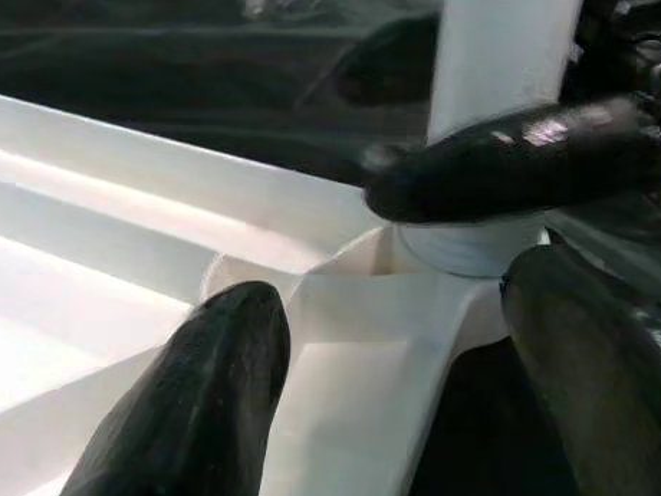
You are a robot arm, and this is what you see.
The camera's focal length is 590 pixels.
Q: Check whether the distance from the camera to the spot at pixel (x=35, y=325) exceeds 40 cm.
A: no
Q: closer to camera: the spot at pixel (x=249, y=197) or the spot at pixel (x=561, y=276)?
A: spot at pixel (x=561, y=276)
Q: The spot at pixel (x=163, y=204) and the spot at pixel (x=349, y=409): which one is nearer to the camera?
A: spot at pixel (x=349, y=409)
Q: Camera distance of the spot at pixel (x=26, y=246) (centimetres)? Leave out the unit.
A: 24.5
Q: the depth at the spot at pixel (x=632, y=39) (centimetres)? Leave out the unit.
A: 14.4
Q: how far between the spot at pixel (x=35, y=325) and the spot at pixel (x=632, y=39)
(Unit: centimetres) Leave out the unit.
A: 19.9
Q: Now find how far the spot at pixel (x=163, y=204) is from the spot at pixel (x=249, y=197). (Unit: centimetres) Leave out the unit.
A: 4.1
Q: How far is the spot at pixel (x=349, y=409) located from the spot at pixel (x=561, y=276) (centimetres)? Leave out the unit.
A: 9.7
